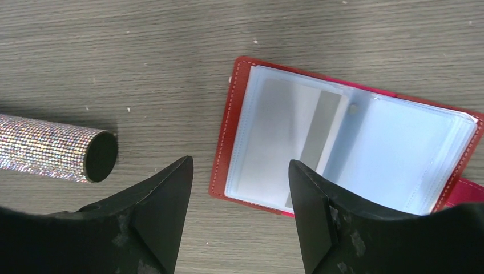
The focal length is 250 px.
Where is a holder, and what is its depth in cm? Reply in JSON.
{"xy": [348, 137], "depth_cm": 15.6}
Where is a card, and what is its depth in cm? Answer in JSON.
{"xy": [282, 123], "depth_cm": 16.0}
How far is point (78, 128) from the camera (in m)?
0.171
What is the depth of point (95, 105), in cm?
18.6
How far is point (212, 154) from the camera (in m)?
0.183
